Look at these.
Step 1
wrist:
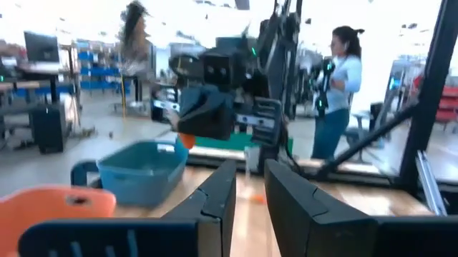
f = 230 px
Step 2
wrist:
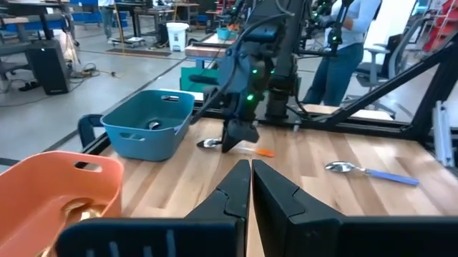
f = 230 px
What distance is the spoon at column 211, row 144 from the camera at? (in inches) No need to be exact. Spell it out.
Twenty-one inches.
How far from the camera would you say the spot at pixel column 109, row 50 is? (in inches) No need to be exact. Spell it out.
One hundred ninety-six inches.
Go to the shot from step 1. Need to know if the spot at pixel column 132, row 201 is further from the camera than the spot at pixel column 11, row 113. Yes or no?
No.
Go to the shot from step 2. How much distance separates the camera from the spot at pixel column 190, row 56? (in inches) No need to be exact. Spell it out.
Sixty-four inches.
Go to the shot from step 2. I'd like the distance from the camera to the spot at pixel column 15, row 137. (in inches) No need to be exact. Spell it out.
Seventy-nine inches.
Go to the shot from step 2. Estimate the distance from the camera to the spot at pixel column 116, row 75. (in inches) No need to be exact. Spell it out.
One hundred forty-three inches.
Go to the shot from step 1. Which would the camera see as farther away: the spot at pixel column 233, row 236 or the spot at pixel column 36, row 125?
The spot at pixel column 36, row 125.
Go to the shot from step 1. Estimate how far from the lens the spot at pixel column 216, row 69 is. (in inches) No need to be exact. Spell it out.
Twelve inches.
